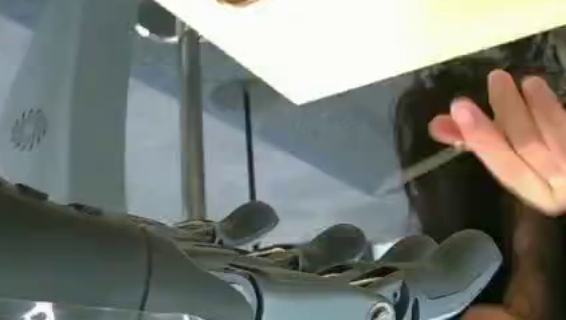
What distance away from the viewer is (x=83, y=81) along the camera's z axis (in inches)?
51.42

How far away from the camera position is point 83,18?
1335 mm

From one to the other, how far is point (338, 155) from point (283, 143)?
1.479ft

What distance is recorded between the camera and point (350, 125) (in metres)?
2.969

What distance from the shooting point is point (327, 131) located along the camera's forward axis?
3011 mm

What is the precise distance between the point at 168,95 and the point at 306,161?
118.0cm

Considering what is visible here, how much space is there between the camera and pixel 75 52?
1297 mm

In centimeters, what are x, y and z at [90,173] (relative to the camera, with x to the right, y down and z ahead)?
(-41.1, 2.6, 128.1)

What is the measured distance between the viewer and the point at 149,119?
2593 mm

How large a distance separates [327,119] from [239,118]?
1.482 feet

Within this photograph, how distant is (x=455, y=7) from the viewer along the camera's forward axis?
506 millimetres

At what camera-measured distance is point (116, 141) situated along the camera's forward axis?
138.1 centimetres

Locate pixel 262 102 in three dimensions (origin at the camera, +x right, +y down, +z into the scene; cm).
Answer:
(-8.9, -26.0, 258.2)

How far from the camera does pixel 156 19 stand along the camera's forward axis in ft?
6.059

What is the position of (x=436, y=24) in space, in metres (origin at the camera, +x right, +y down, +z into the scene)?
(0.146, -0.129, 0.534)
